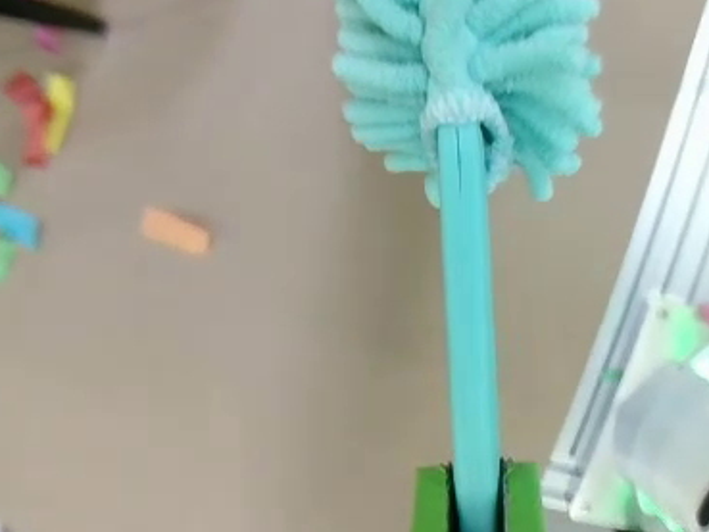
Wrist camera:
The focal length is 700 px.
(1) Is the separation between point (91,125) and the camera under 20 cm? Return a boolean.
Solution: false
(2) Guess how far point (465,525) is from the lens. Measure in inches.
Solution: About 5.2 in.
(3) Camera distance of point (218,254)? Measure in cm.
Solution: I'd say 47.5 cm.
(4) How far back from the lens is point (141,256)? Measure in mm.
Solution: Close to 477 mm.
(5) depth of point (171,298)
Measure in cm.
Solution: It's about 48.2 cm away.
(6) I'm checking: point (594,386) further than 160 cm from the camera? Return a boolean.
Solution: false
